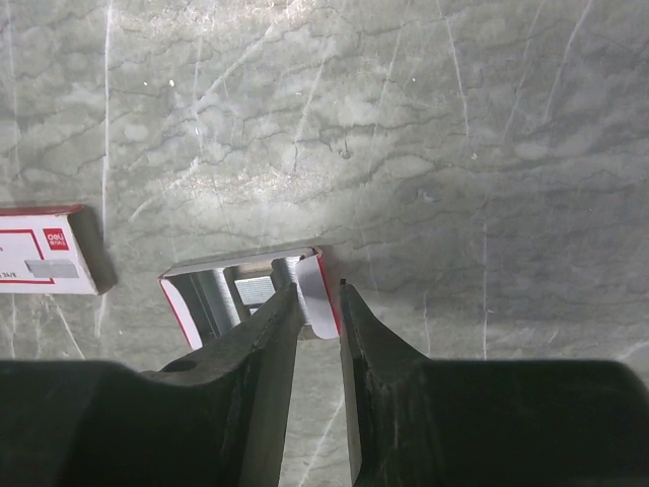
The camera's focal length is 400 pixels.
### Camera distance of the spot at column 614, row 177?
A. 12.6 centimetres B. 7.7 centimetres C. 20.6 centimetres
A. 12.6 centimetres

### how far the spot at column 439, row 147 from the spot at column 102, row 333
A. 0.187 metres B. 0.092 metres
A. 0.187 metres

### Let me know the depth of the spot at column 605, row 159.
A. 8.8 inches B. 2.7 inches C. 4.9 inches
C. 4.9 inches

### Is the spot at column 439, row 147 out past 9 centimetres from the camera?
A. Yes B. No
A. Yes

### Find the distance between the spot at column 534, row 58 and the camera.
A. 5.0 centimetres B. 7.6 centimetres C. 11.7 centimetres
C. 11.7 centimetres

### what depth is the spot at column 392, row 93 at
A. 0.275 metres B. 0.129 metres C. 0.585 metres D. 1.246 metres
B. 0.129 metres

